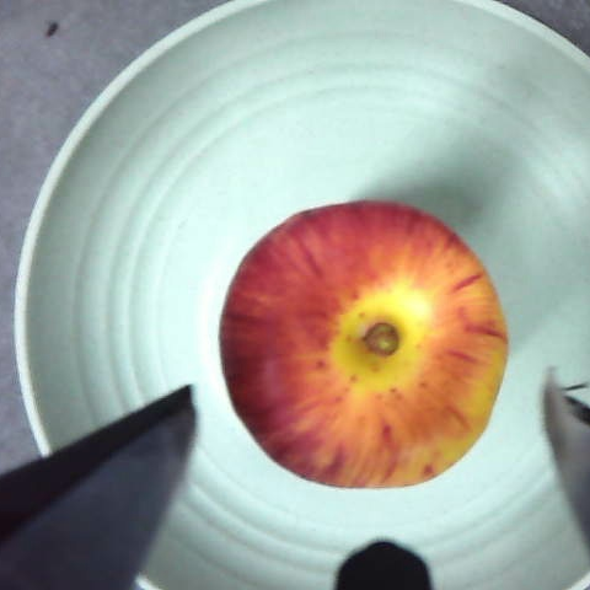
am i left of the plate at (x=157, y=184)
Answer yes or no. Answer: no
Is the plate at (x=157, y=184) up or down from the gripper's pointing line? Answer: It's up.
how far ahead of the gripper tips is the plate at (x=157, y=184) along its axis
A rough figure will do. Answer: That'd be 5 centimetres.
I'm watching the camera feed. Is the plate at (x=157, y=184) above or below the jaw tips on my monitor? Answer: In the camera image, the plate at (x=157, y=184) is above the jaw tips.
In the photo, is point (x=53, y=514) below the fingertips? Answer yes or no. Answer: Yes.
